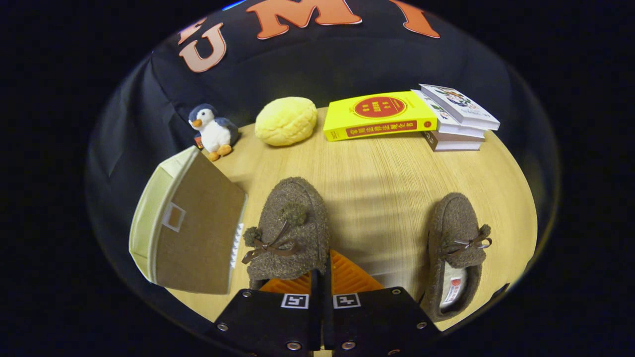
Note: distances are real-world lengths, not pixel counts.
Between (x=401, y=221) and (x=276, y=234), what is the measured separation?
0.649 ft

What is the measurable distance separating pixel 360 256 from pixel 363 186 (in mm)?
139

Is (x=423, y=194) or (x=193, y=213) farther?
(x=423, y=194)

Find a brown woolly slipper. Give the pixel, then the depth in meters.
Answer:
(290,232), 0.123 meters

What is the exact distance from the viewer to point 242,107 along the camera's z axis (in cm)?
61.2

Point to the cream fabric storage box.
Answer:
(149,213)

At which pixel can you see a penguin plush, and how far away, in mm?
(213, 131), 410 mm

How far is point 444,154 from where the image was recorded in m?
0.280

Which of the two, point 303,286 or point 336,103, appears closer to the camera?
point 303,286

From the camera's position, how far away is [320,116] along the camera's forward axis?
1.473ft

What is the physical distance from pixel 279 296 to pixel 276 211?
90 millimetres

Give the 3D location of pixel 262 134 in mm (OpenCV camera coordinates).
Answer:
(-146, -140, 358)

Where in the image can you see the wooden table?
(381,188)

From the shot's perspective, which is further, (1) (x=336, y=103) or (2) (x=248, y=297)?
(1) (x=336, y=103)

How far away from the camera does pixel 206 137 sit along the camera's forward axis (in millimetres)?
412

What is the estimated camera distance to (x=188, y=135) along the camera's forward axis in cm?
69.1

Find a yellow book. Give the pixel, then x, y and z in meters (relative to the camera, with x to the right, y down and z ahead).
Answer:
(379, 116), at (0.127, -0.178, 0.321)

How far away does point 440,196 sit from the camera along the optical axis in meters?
0.234

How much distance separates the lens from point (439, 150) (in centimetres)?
28.5

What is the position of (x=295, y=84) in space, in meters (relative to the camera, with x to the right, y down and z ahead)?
(-0.101, -0.426, 0.488)

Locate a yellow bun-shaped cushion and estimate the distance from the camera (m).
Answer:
(286, 121), 0.336 m

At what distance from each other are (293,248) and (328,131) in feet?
1.034

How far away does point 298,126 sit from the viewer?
0.350 meters
